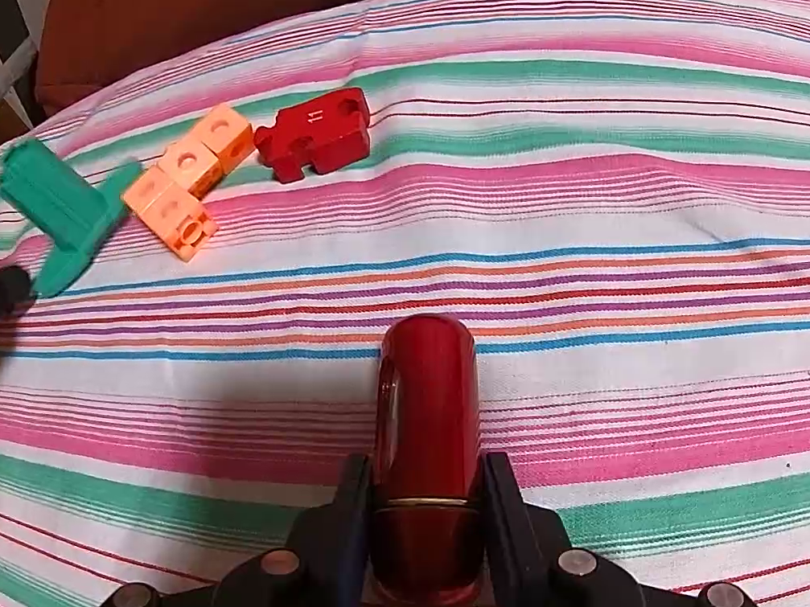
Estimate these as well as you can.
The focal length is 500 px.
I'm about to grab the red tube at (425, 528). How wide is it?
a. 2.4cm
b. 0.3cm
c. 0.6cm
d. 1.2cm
a

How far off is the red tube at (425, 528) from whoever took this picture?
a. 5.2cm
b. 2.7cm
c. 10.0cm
c

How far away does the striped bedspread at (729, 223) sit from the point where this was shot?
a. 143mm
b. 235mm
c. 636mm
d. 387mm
a

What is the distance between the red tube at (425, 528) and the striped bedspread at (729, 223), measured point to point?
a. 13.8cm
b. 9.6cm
a

